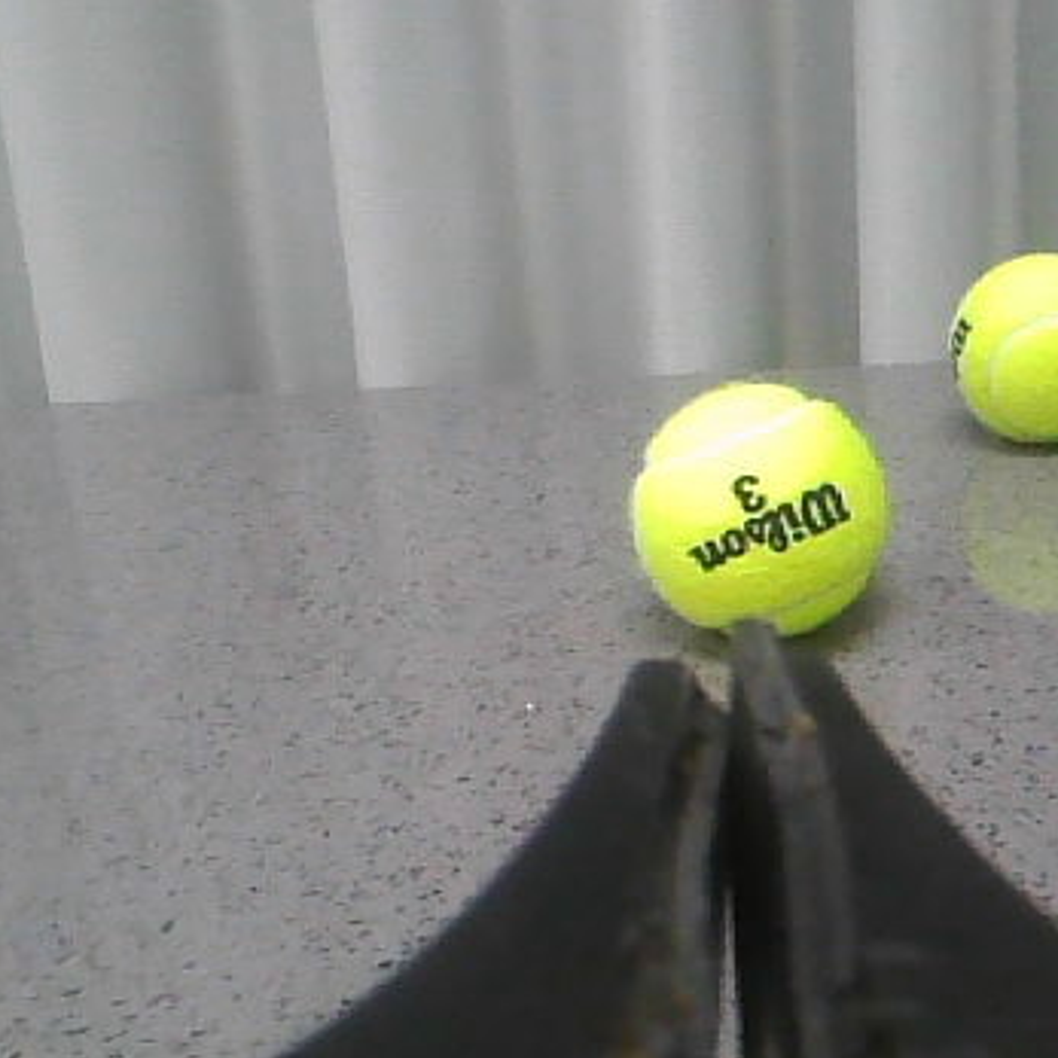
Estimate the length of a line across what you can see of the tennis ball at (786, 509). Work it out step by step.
Physical size: about 6.7 cm
Endpoints: (632, 509), (888, 509)
Apparent size = 888 - 632 = 256 px
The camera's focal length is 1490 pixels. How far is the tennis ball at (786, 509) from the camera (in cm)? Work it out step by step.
Depth = focal length * physical size / apparent size = 1490 * 6.7 / 256 = 39.0 cm
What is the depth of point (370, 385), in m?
0.68
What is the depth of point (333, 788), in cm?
34.3
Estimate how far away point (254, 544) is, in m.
0.50
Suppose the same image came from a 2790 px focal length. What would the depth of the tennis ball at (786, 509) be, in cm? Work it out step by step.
Depth = focal length * physical size / apparent size = 2790 * 6.7 / 256 = 73.0 cm
